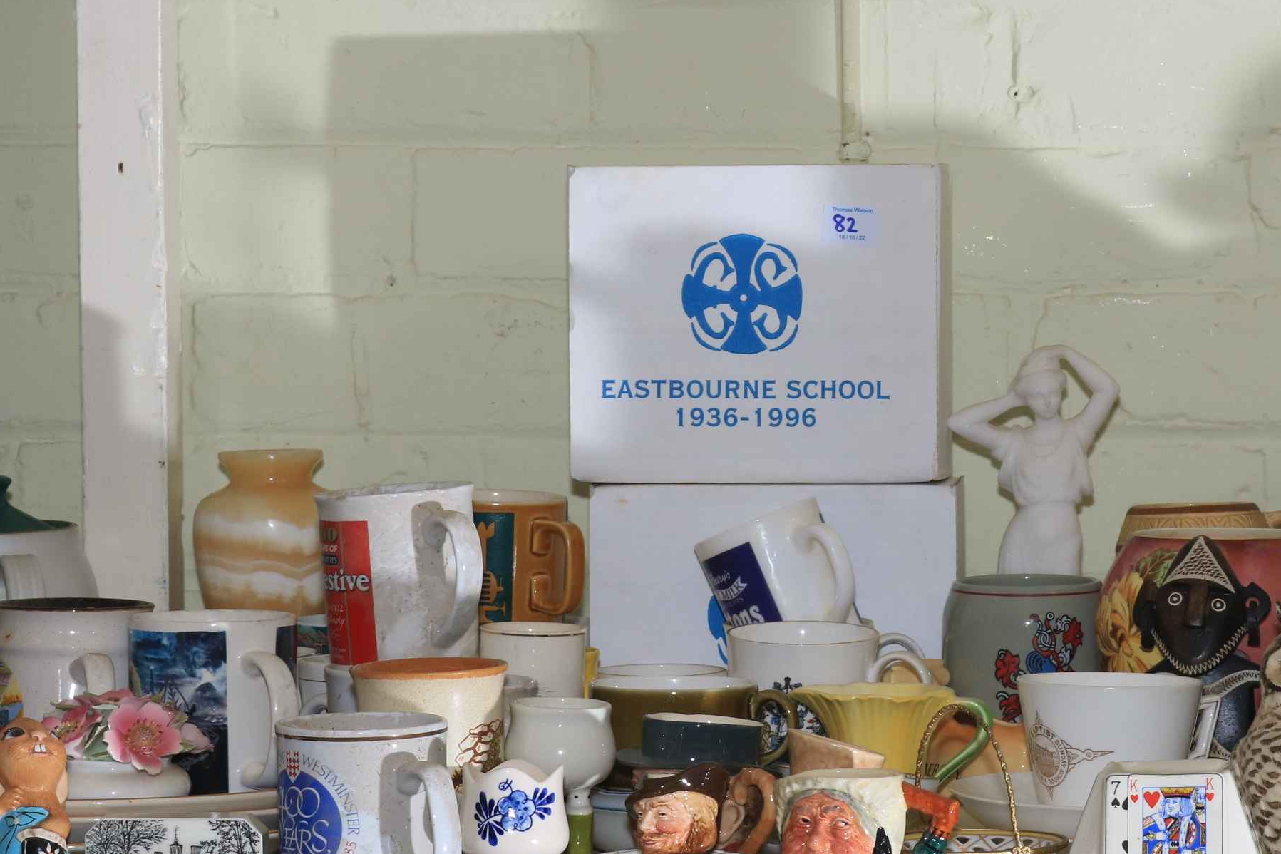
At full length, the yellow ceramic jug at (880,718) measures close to 0.12 m.
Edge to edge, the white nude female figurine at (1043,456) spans 0.09 m.
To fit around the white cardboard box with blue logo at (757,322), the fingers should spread 0.23 m.
